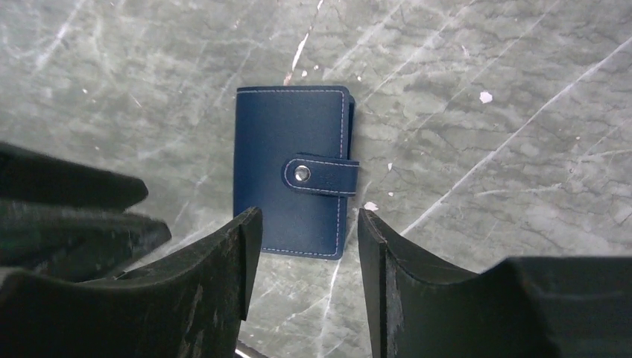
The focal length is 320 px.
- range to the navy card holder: 19.2 centimetres
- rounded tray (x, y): not in the image
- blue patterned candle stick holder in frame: 0
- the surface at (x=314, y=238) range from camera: 19.7 centimetres
